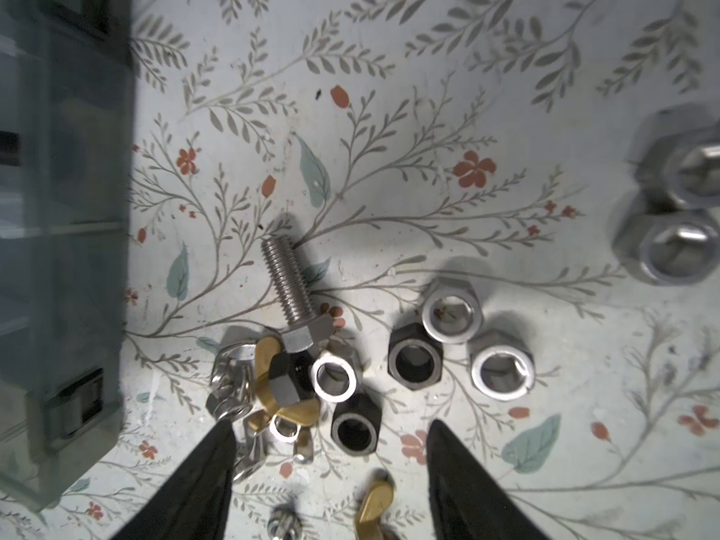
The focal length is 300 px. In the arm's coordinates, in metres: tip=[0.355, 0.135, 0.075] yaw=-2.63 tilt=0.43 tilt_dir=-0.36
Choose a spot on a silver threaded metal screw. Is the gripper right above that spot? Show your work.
Silver threaded metal screw: at (281, 263)
Spot straight below the gripper: (358, 360)
Gap right in the picture ~ -0.036 m
Gap up in the picture ~ 0.043 m
Picture right, in the arm's axes = (cos(yaw), sin(yaw)) = (cos(-2.63), sin(-2.63)) = (-0.872, -0.490)
Picture up, in the arm's axes = (-sin(yaw), cos(yaw)) = (0.490, -0.872)
Move = gap right * picture right + gap up * picture up = -0.036 * (-0.872, -0.490) + 0.043 * (0.490, -0.872) = (0.052, -0.020) m
Target = tip + move = (0.355, 0.135) + (0.052, -0.020) = (0.407, 0.115) m
Length of the move = sqrt(0.052**2 + (-0.020)**2) = 0.056 m
Lined up (within 0.02 m)? 0.056 >= 0.02, so no
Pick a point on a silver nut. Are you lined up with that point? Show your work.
Silver nut: at (668, 248)
Spot straight below the gripper: (358, 360)
Gap right in the picture ~ 0.109 m
Gap up in the picture ~ 0.053 m
Picture right, in the arm's axes = (cos(yaw), sin(yaw)) = (cos(-2.63), sin(-2.63)) = (-0.872, -0.490)
Picture up, in the arm's axes = (-sin(yaw), cos(yaw)) = (0.490, -0.872)
Move = gap right * picture right + gap up * picture up = 0.109 * (-0.872, -0.490) + 0.053 * (0.490, -0.872) = (-0.069, -0.100) m
Target = tip + move = (0.355, 0.135) + (-0.069, -0.100) = (0.286, 0.035) m
Length of the move = sqrt((-0.069)**2 + (-0.100)**2) = 0.121 m
Lined up (within 0.02 m)? 0.121 >= 0.02, so no
